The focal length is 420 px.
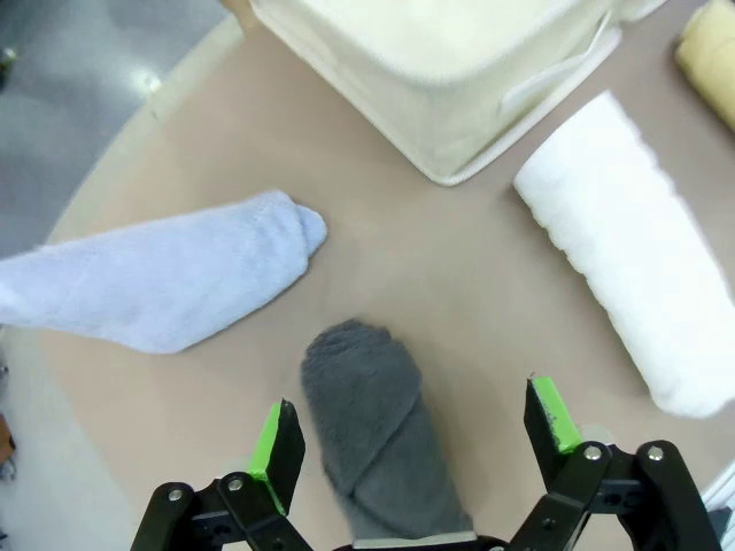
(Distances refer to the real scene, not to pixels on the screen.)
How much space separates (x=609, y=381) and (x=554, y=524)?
0.815 ft

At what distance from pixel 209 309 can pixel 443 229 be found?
179 mm

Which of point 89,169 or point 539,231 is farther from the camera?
point 89,169

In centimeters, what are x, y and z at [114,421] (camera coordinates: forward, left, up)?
(36.6, 26.5, -15.0)

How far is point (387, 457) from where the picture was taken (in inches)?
9.24

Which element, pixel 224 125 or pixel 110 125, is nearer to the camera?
pixel 224 125

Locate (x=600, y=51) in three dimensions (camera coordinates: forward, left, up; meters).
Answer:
(0.256, -0.185, 0.181)

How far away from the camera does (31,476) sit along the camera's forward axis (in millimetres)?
536

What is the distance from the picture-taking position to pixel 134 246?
233 mm

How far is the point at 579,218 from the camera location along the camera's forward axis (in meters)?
0.217

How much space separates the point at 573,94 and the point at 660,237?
0.142 meters

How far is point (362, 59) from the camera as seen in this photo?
185 millimetres

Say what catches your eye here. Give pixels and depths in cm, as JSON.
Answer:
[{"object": "lavender towel", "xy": [162, 281], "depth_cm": 24.5}, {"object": "grey roll", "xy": [368, 402], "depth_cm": 23.5}, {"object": "white roll", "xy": [626, 293], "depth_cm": 21.1}]

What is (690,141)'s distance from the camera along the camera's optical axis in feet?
0.824

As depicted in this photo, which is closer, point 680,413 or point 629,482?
point 629,482

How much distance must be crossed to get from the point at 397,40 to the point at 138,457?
0.429 m

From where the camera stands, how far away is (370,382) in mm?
237

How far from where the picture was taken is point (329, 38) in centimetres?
20.6
